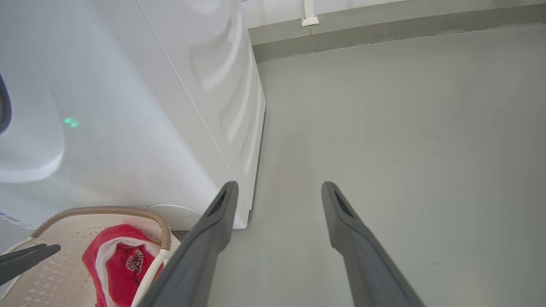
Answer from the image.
Looking at the surface at (85, 10) and the red cloth located at (122, 265), what sits nearer the lens is the surface at (85, 10).
In camera coordinates, the surface at (98, 283) has a depth of 27.3 cm.
The distance from the camera to the surface at (205, 20) comes out to 27.9 cm.
Seen from the camera, of the surface at (142, 63) and the surface at (166, 110) the further one is the surface at (166, 110).
In the real scene, the surface at (98, 283) and the red cloth located at (122, 265) are separated by 3.4 cm, point to point.
The distance from the camera to the surface at (497, 135) minus the distance to the surface at (97, 242) comes out to 13.2 cm.
The distance separating the surface at (97, 242) and the surface at (85, 10) is roughly 30.2 cm.
The surface at (205, 20) lies at a distance from the surface at (166, 110) of about 16.5 cm.
